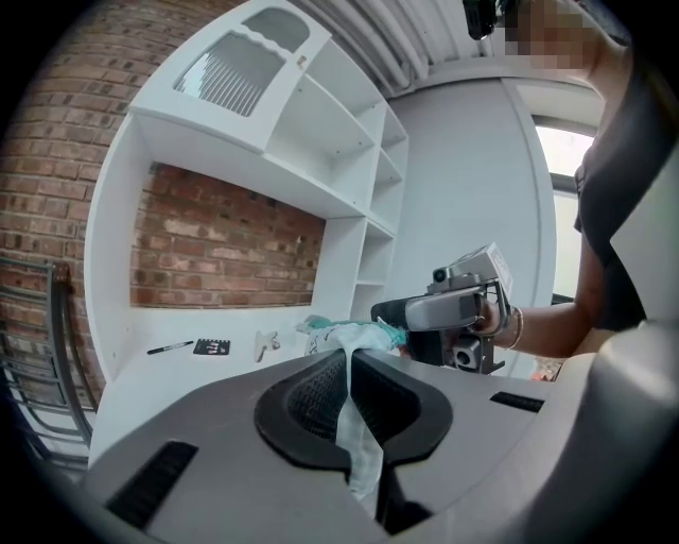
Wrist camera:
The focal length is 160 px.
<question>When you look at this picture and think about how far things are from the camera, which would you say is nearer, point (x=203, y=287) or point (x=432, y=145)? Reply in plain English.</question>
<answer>From the camera's viewpoint, the closer of point (x=203, y=287) and point (x=432, y=145) is point (x=203, y=287).</answer>
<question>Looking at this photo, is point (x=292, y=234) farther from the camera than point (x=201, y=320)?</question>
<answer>yes</answer>
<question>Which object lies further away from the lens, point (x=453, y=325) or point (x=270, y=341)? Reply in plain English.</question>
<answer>Of point (x=453, y=325) and point (x=270, y=341), the camera is farther from point (x=270, y=341).</answer>
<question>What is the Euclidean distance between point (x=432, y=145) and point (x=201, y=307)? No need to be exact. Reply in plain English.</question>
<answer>Point (x=432, y=145) and point (x=201, y=307) are 1.48 m apart.</answer>
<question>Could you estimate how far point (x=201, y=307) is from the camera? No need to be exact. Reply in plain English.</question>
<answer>From the lens, point (x=201, y=307) is about 0.46 m away.</answer>
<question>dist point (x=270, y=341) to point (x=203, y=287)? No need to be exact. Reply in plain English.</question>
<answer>distance from point (x=270, y=341) to point (x=203, y=287) is roughly 0.31 m</answer>
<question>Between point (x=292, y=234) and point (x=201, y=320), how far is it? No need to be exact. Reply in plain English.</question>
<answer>Point (x=201, y=320) and point (x=292, y=234) sit about 0.50 m from each other.</answer>
